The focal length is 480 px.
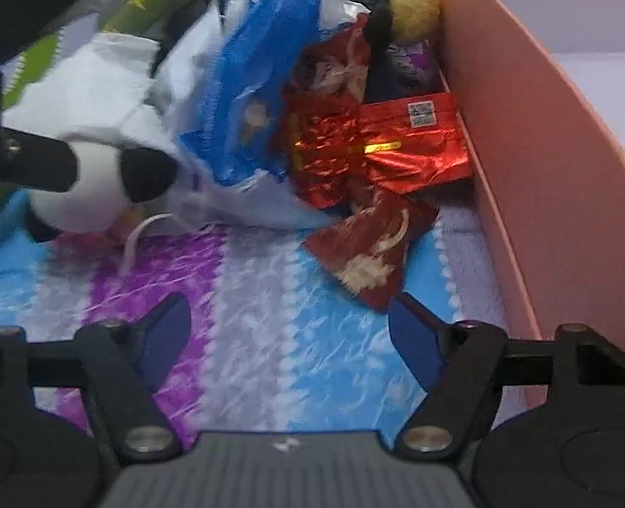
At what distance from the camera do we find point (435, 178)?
9.81 inches

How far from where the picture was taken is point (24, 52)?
0.505 meters

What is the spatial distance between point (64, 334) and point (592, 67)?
430 millimetres

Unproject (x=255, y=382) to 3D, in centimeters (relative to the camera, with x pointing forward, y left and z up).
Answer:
(20.2, 2.4, -5.6)

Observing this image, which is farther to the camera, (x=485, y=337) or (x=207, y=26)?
(x=207, y=26)

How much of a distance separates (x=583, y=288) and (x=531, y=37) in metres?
0.087

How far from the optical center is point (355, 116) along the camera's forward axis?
25.7 cm

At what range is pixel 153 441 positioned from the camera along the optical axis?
59 mm

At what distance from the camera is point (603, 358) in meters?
0.079

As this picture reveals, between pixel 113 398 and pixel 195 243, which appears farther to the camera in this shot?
pixel 195 243

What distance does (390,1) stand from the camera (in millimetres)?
263

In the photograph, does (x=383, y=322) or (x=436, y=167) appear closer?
(x=383, y=322)

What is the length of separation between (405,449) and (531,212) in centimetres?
13.4

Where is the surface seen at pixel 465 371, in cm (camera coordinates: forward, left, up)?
(7.8, -2.6, -2.1)

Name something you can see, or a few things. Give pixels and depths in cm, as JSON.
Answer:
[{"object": "red foil wrappers", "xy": [378, 151], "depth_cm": 25.7}, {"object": "pink box", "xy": [526, 151], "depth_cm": 16.4}]

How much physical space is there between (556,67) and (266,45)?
14.9 cm

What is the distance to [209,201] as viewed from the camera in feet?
0.830

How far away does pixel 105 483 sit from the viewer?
2.02 inches
